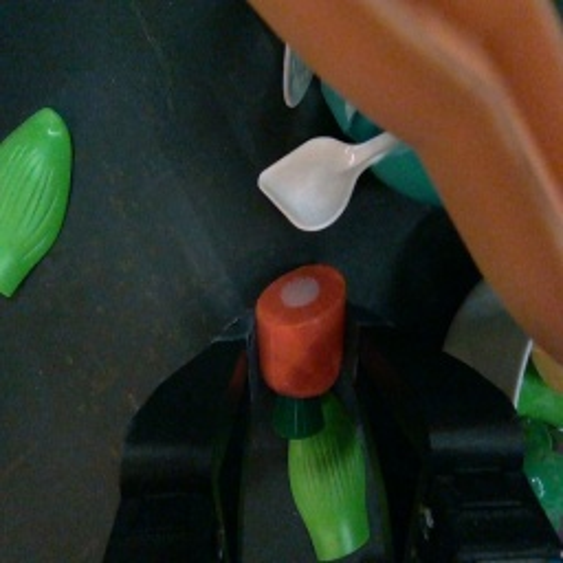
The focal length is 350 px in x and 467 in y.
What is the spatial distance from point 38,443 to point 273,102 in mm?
121

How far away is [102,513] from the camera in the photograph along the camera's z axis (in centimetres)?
12.0

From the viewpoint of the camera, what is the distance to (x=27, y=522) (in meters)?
0.117

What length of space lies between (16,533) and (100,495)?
0.090ft

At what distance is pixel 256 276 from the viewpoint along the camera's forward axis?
0.126 m

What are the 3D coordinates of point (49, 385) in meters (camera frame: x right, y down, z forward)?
(-0.080, 0.027, 0.117)

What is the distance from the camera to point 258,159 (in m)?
0.125

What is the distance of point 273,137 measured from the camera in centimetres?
12.6

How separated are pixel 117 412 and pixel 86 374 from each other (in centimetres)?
1.4

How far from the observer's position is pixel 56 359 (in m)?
0.117

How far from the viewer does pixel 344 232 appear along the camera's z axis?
0.430 ft

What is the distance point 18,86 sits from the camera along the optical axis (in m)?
0.114

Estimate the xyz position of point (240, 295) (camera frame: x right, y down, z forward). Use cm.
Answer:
(-1.5, 0.4, 12.5)

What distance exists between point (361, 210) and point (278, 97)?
4.4cm
